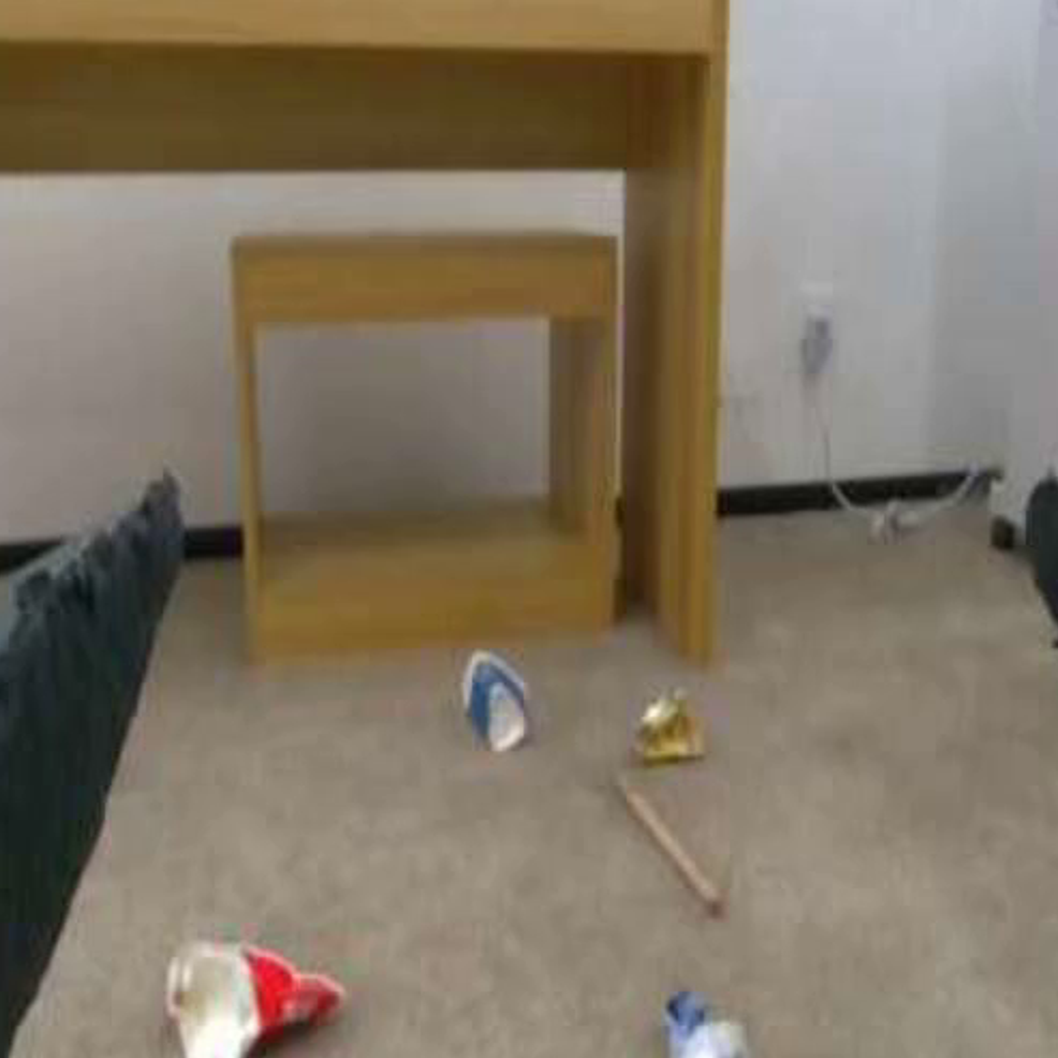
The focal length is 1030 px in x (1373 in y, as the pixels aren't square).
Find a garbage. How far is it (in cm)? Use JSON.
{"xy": [252, 1009], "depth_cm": 84.7}
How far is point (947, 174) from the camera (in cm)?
221.3
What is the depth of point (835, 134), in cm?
214.5
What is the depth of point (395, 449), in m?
2.03
